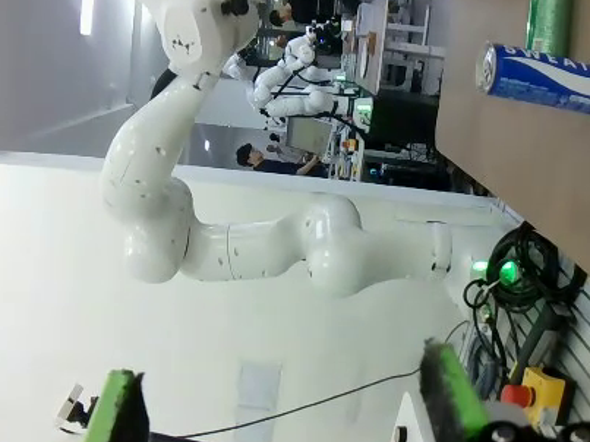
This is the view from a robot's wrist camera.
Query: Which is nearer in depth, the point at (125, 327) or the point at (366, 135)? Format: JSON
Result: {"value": "point at (125, 327)"}
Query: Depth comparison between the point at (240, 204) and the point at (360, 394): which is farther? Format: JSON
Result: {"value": "point at (360, 394)"}
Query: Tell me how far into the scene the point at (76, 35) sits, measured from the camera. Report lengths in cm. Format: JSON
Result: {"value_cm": 271}
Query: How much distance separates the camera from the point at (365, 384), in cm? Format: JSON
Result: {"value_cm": 218}
